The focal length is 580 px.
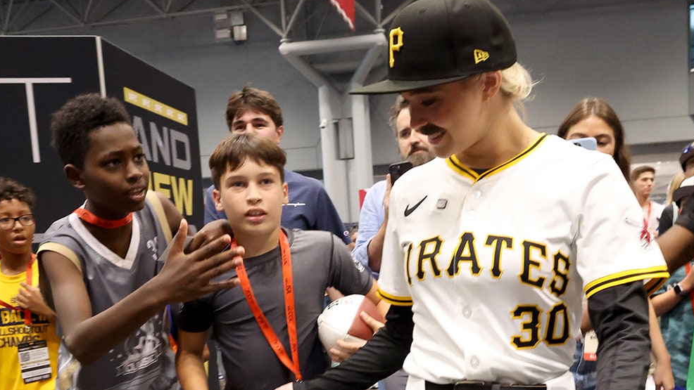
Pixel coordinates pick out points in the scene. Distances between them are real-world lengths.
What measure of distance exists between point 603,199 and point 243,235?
121 cm

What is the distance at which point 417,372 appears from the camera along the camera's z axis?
1.39 metres

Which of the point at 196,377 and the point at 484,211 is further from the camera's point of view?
the point at 196,377

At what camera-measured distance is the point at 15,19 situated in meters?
14.4

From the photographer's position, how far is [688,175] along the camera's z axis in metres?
4.21

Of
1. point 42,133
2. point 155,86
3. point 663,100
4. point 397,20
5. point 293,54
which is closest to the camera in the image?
point 397,20

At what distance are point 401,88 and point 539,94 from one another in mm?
13532

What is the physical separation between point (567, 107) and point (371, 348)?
1334cm

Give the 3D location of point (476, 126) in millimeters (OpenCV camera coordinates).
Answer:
(287, -153, 1299)

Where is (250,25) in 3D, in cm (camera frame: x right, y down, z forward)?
(-239, -417, 1424)

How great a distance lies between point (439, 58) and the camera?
1213 mm

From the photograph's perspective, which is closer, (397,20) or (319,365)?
(397,20)

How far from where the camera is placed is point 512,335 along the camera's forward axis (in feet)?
4.12

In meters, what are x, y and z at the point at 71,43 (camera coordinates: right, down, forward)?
(-1.57, -0.86, 3.26)

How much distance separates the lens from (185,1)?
14357 millimetres

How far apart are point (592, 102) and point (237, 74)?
41.4ft

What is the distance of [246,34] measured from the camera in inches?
549

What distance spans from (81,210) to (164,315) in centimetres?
48

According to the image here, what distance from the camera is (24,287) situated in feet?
8.57

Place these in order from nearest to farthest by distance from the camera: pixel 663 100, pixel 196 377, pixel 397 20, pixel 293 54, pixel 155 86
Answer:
pixel 397 20 < pixel 196 377 < pixel 155 86 < pixel 293 54 < pixel 663 100

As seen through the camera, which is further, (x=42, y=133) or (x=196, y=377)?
(x=42, y=133)

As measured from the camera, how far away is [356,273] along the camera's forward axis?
7.15ft

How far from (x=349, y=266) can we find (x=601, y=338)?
113cm
